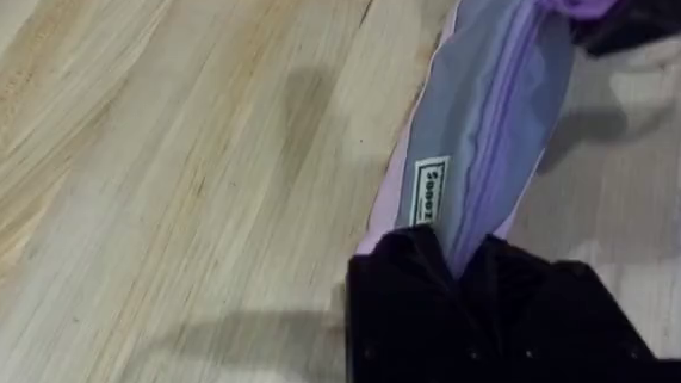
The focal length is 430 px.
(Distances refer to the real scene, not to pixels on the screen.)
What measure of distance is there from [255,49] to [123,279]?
0.574 ft

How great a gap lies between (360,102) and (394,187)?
0.221ft

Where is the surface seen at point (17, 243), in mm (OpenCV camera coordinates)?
(-194, 31, 257)

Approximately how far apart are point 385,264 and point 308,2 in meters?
0.234

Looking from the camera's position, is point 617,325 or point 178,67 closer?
point 617,325

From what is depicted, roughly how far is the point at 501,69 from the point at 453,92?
0.86 inches

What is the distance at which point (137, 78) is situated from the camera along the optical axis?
29.9 cm

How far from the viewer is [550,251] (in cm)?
26.0

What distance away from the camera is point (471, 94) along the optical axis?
0.192 meters

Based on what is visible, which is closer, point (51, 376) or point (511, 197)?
point (511, 197)

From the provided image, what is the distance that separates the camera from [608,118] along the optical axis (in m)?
0.292

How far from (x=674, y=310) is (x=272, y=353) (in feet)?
0.755

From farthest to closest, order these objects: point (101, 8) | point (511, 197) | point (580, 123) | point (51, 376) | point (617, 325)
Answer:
1. point (101, 8)
2. point (580, 123)
3. point (51, 376)
4. point (511, 197)
5. point (617, 325)

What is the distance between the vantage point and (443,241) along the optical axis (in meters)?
0.180

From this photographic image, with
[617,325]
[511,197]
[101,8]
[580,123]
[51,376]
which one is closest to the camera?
[617,325]

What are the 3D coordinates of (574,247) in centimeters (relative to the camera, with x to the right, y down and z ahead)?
(14.0, 3.4, 26.1)

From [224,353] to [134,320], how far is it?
0.183 ft

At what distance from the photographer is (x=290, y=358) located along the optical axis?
237 millimetres

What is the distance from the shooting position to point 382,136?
0.285 metres

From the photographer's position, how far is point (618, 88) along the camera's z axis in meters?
0.301

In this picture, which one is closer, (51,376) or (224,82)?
(51,376)

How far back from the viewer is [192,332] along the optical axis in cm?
24.1

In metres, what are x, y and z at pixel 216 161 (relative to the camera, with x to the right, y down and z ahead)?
(-0.079, -0.019, 0.277)
